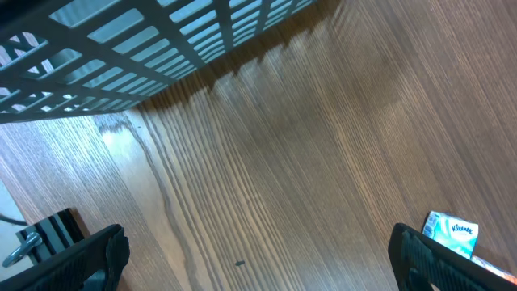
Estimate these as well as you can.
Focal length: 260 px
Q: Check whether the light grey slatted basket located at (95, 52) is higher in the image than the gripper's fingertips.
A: yes
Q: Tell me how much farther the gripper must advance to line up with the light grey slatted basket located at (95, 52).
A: 0.074 m
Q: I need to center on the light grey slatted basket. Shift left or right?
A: left
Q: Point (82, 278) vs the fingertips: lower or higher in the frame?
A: lower
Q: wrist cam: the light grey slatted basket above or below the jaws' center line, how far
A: up: 0.056 m
